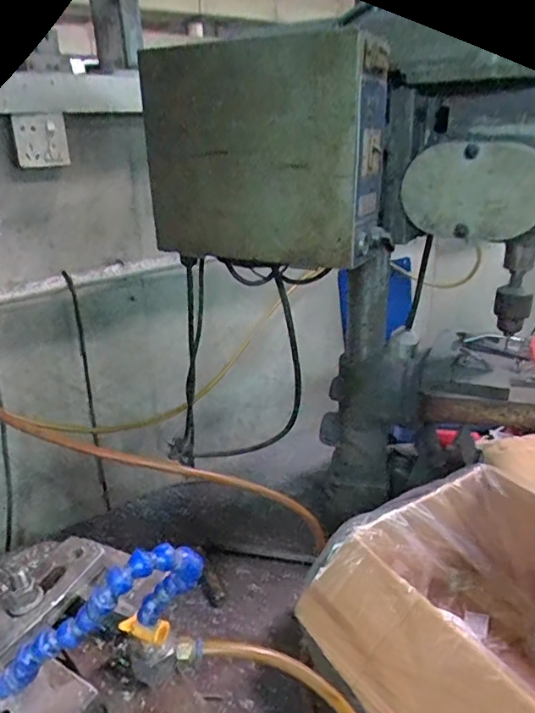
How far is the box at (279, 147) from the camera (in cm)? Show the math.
Endpoints: (145, 144), (383, 144)
Real span ≈ 31.8 cm
Apparent span = 383 − 145 = 238 px
Focal length ≈ 540 px
Depth = focal length × real span / apparent span = 540 × 31.8 / 238 = 72.2 cm
